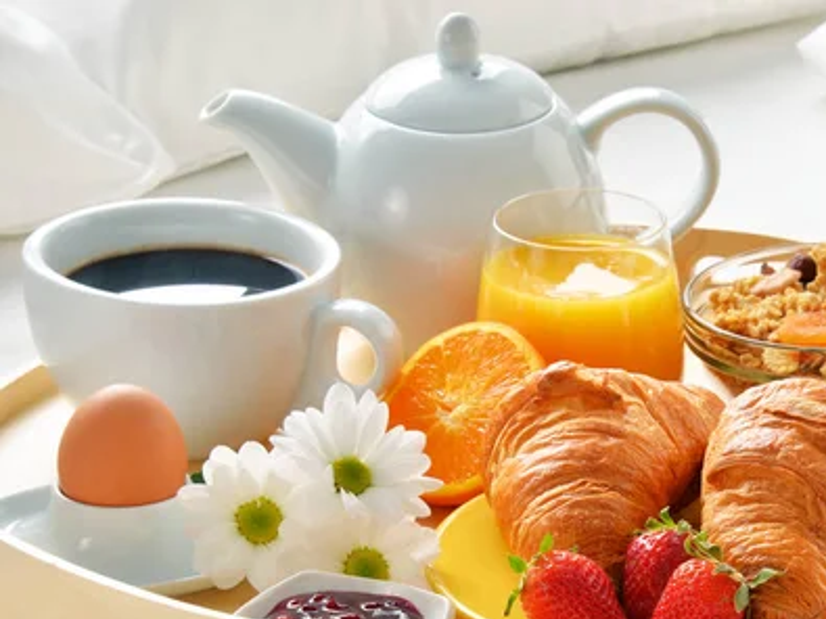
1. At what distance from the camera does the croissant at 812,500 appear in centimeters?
109.4 cm
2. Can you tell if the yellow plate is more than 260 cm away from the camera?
no
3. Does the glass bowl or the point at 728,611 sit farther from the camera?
the glass bowl
